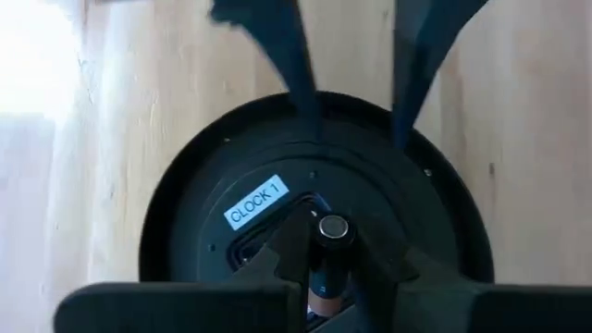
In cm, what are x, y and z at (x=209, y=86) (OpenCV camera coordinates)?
(-6.8, -6.3, 23.1)

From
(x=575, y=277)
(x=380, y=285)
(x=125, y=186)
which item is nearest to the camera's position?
(x=380, y=285)

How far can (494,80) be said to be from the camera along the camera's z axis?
0.20 metres

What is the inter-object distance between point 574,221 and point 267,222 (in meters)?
0.19

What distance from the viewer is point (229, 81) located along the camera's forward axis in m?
0.23

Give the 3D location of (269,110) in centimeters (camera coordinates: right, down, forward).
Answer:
(-1.8, -3.8, 19.6)

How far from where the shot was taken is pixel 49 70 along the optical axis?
0.26m

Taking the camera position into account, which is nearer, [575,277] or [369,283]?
[369,283]

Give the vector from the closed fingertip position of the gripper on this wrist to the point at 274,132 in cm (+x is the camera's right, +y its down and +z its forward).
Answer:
(-2.6, -4.3, 8.7)

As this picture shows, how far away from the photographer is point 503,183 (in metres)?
0.19

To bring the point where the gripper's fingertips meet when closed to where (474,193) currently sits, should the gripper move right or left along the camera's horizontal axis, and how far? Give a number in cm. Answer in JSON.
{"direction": "right", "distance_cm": 10.6}

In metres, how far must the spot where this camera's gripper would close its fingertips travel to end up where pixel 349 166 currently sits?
0.08

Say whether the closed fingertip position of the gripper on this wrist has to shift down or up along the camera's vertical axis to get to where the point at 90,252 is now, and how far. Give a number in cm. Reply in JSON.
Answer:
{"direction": "down", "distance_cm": 4.8}

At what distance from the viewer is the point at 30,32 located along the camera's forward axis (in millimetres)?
261

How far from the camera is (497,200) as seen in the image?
0.633 feet

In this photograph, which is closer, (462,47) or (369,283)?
(369,283)

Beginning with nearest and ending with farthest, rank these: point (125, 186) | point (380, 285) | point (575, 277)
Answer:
point (380, 285) → point (575, 277) → point (125, 186)

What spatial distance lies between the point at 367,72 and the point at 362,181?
0.08 metres

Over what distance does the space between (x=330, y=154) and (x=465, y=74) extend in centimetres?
10.8

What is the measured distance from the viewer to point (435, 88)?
204 mm

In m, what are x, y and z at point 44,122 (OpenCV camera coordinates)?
(-0.217, -0.040, 0.254)

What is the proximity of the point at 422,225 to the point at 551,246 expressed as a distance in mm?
86

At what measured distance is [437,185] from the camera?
18.4cm

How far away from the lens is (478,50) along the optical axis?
200 millimetres

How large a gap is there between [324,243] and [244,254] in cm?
11.2

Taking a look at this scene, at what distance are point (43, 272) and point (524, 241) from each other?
36.2 centimetres

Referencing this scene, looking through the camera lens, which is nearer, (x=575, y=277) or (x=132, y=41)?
(x=575, y=277)
